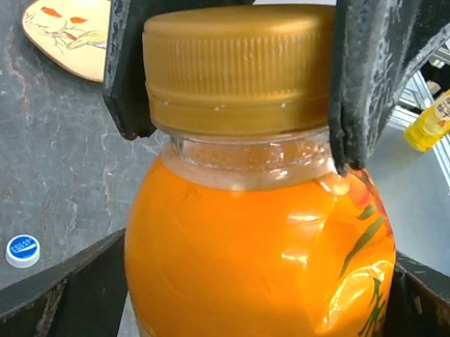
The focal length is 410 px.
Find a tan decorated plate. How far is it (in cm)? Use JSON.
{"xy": [66, 26], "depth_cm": 62.4}
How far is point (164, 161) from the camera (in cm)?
8.4
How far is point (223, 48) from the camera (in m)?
0.06
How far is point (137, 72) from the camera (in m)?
0.08
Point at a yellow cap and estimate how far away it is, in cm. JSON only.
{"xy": [232, 71], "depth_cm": 6.4}
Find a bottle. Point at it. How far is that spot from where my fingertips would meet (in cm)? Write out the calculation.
Where the fingertips would meet: pixel (238, 234), depth: about 14.9 cm
Bottle: pixel (260, 254), depth: about 6.9 cm
Ahead = object depth - fingertip depth = 6.9 - 14.9 = -8.0 cm
Right of the fingertips: about 0.5 cm
Down from the fingertips: about -0.7 cm
Straight-line distance = sqrt(ahead^2 + right^2 + down^2) = sqrt((-8.0)^2 + 0.5^2 + (-0.7)^2) = 8.0 cm
